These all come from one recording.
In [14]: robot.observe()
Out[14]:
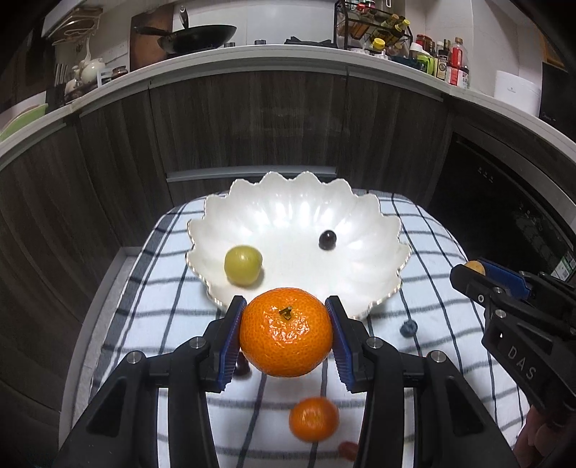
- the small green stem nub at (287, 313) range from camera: 0.09 m
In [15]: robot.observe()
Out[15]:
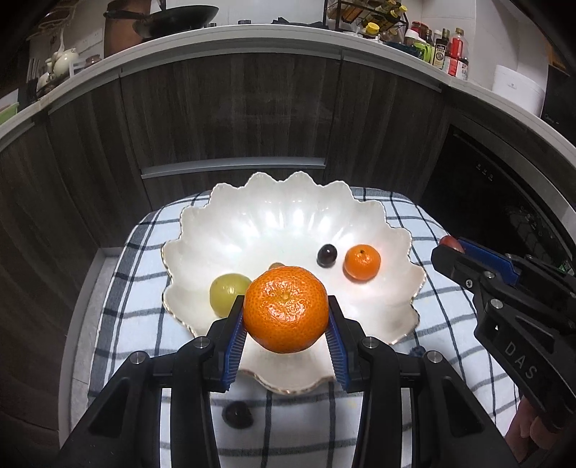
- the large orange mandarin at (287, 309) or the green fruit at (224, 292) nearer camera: The large orange mandarin
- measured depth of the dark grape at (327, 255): 0.27 m
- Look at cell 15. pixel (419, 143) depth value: 0.59 m
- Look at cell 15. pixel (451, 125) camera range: 0.48 m
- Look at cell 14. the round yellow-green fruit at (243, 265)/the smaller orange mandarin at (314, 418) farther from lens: The round yellow-green fruit
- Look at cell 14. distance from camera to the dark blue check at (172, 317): 0.24 m
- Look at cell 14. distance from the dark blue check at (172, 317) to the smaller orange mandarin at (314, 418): 0.20 m
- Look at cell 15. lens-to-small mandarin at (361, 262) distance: 0.25 m
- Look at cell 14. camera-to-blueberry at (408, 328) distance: 0.22 m
